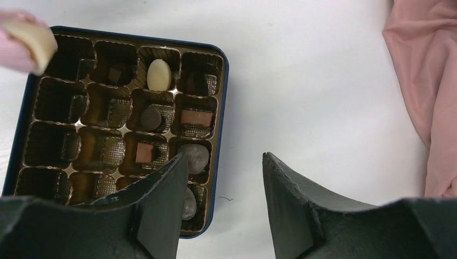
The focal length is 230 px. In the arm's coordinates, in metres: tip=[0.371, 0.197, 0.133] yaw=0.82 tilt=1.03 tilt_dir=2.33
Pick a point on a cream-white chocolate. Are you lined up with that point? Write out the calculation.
Cream-white chocolate: at (33, 39)
Where the gripper would land if lowered straight down: (219, 158)
Offset right in the picture ≈ -0.110 m
Offset up in the picture ≈ 0.065 m
Picture right, in the arm's axes = (cos(yaw), sin(yaw)) = (cos(0.82), sin(0.82)) = (0.682, 0.731)
Picture up, in the arm's axes = (-sin(yaw), cos(yaw)) = (-0.731, 0.682)
Move = offset right · picture right + offset up · picture up = -0.110 · (0.682, 0.731) + 0.065 · (-0.731, 0.682) = (-0.123, -0.036) m
Target = tip + move = (0.371, 0.197) + (-0.123, -0.036) = (0.248, 0.161) m
Distance to move = √((-0.123)² + (-0.036)²) = 0.128 m
Lined up (within 0.02 m)? 0.128 ≥ 0.02, so no
